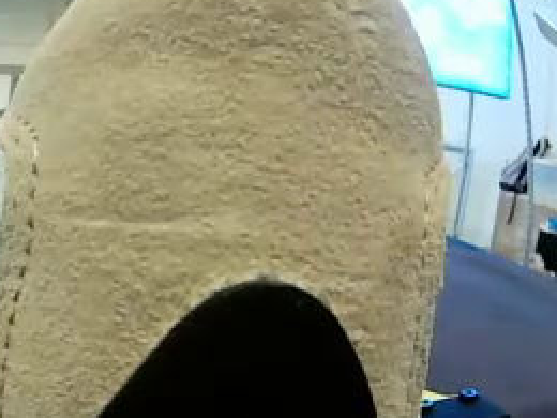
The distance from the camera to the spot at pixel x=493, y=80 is 1.932 m.
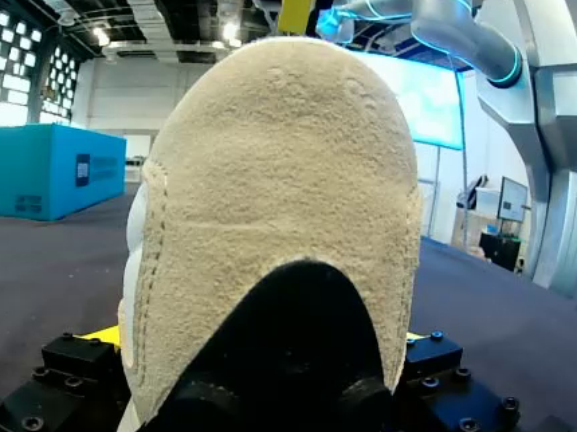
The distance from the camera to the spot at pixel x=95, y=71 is 4.934 m.
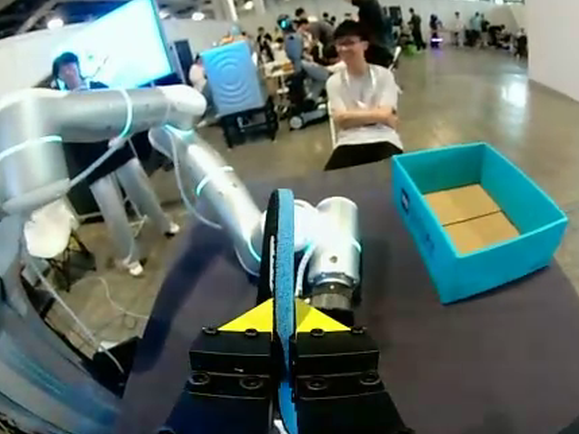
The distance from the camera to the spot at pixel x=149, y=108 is 0.491 m.
